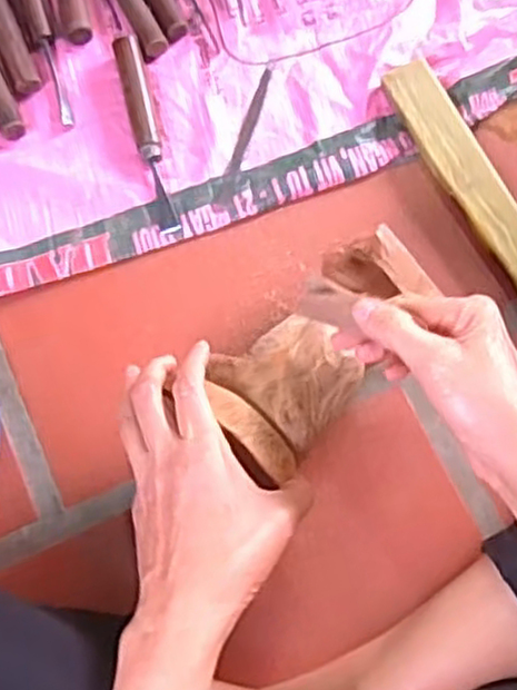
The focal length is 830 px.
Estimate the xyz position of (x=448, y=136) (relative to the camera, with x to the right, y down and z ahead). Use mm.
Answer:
(145, -159, 621)

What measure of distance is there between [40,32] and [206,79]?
0.14 m

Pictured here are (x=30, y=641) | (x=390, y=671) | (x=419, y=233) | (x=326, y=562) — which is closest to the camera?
(x=30, y=641)

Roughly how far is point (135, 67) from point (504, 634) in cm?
47.7

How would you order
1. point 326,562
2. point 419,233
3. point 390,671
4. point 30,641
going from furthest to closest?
1. point 419,233
2. point 326,562
3. point 390,671
4. point 30,641

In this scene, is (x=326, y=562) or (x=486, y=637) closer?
(x=486, y=637)

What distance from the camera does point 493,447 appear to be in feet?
1.38

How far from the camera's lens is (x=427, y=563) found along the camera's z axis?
1.805ft

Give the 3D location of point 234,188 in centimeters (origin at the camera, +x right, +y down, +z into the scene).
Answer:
(-1.8, -12.0, 62.9)

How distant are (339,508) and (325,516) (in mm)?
11

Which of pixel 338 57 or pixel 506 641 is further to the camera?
pixel 338 57

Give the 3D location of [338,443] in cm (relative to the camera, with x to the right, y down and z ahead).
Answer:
(5.4, 6.6, 56.6)

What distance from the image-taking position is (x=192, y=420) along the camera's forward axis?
0.46m

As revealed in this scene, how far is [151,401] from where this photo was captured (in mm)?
468

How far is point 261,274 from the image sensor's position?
609mm

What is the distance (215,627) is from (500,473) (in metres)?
0.16

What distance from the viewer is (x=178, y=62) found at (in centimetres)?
66.2

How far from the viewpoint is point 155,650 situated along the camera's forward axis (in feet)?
1.32

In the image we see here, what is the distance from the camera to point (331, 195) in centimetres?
62.1

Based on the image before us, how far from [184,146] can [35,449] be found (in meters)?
0.25

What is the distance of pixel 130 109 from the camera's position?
0.64m

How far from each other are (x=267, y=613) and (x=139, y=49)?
1.429 ft
